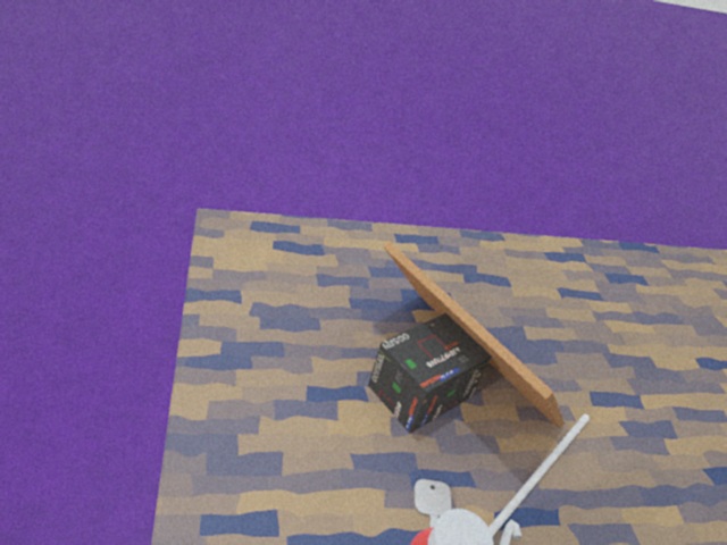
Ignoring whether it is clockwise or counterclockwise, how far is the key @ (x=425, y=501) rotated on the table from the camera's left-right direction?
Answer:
87 degrees
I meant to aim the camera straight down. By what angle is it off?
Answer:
50 degrees
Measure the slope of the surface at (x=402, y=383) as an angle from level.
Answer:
90 degrees
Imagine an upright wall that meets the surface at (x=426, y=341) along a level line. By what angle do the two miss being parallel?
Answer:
90 degrees
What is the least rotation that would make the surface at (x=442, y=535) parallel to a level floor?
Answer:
1 degree
